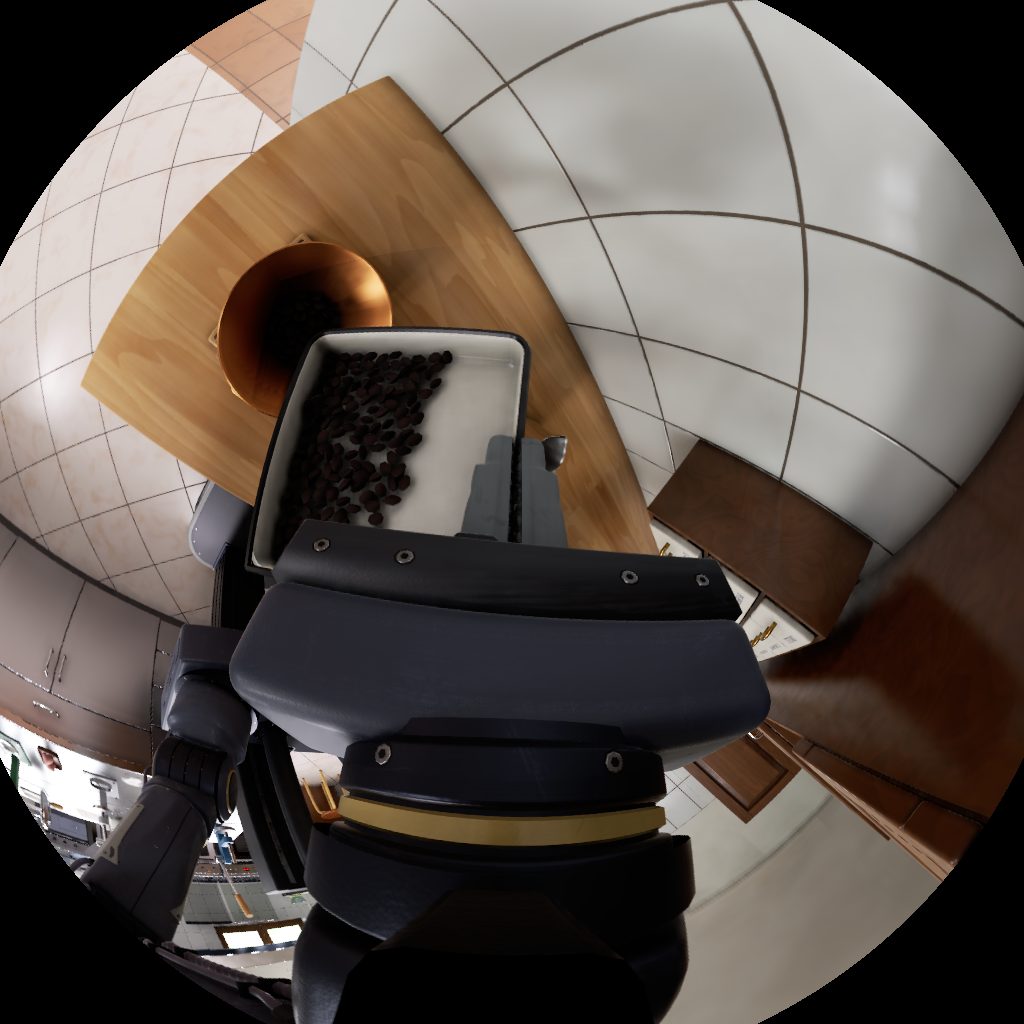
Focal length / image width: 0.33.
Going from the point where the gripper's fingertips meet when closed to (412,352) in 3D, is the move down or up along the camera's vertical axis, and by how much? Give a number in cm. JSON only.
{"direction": "up", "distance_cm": 6.8}

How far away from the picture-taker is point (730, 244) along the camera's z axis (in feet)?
0.674

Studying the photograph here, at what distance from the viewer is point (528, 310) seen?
0.494 m

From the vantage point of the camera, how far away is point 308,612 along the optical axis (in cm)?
5.5

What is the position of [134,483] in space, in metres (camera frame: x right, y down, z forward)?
(-1.430, -0.108, 0.719)

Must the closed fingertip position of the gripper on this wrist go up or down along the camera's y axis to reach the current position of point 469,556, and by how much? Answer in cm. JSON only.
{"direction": "down", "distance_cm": 3.7}

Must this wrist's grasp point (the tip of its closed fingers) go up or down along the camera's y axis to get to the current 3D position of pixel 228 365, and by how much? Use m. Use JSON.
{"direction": "up", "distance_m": 0.064}

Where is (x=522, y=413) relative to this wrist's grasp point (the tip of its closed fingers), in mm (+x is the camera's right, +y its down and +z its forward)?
(4, -19, -4)

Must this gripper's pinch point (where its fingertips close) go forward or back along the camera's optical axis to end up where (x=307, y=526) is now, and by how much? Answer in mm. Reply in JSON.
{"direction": "back", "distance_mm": 87}

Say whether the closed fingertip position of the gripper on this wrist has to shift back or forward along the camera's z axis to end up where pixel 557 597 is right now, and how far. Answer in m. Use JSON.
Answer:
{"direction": "back", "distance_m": 0.094}

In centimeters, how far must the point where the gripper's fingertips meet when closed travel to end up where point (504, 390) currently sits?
4.9

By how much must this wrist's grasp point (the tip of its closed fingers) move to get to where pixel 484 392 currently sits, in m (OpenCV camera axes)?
(-0.017, -0.040, 0.023)

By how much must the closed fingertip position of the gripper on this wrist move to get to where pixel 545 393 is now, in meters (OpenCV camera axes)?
(0.061, -0.192, 0.445)

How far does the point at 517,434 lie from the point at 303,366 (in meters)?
0.131

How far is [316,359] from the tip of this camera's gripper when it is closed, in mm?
137

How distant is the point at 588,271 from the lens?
391mm

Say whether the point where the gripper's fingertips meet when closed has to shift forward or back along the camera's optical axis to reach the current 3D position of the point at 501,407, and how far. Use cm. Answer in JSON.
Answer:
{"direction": "forward", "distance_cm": 2.2}

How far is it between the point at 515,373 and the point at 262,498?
0.155 metres

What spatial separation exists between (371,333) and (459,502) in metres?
0.111

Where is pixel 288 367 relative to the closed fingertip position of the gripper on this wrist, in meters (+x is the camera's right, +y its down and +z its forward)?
(-0.167, -0.080, 0.039)
